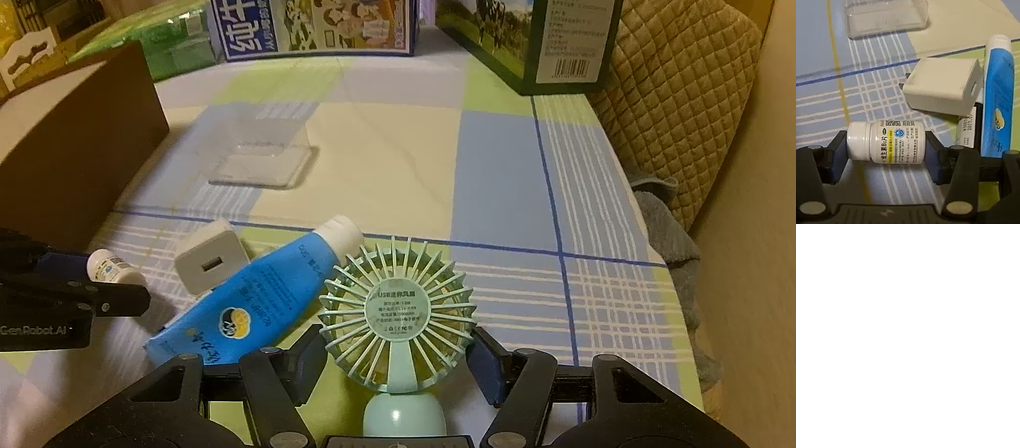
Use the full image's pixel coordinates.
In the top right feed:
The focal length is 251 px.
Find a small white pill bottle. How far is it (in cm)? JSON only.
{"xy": [886, 142], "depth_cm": 13.3}
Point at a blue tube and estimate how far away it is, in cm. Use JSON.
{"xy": [997, 97], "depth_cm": 19.4}
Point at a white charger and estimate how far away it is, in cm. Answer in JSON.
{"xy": [943, 87], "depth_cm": 18.0}
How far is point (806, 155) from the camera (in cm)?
9.1
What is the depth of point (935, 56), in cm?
24.4
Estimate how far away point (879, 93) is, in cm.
21.6
